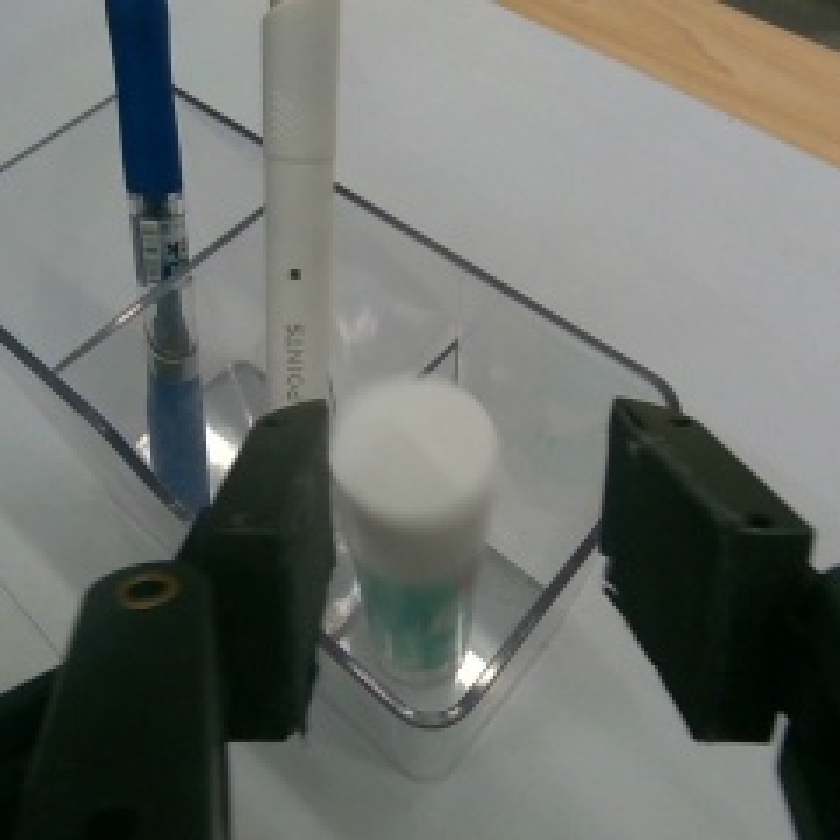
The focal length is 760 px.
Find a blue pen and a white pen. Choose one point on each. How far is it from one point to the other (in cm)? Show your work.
Blue pen: pixel (148, 159), depth ≈ 15.6 cm
White pen: pixel (299, 211), depth ≈ 13.8 cm
Offset across the image ≈ 3.7 cm
Depth offset = 15.6 − 13.8 = 1.8 cm
Distance = √(offset across the image² + depth offset²) = √(3.7² + 1.8²) = 4.1 cm
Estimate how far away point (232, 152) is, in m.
0.15
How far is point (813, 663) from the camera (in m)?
0.07
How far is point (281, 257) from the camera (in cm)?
14.1
